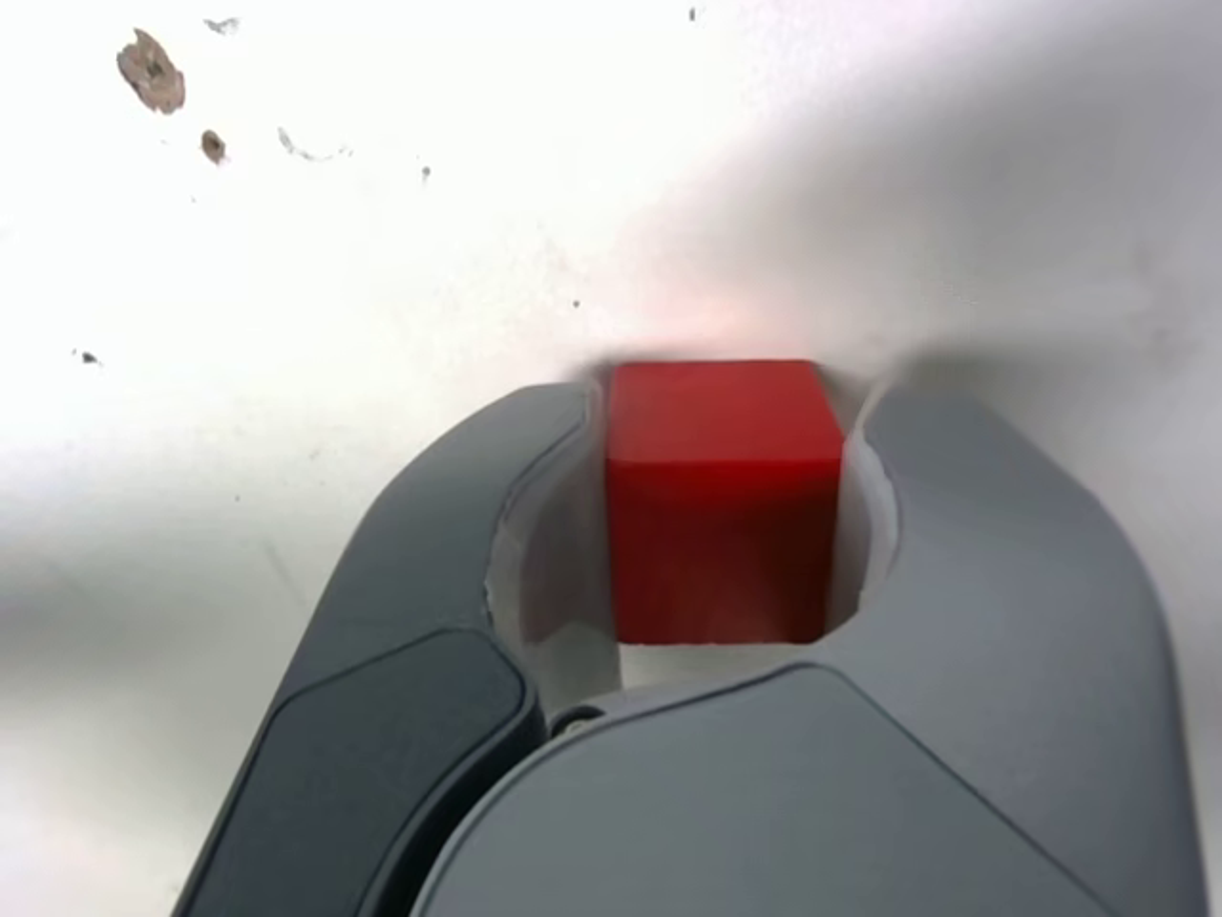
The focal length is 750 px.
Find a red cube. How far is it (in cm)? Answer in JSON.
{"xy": [722, 449], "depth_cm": 11.8}
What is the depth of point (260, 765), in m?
0.067
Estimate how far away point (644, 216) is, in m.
0.134
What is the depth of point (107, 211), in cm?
14.2
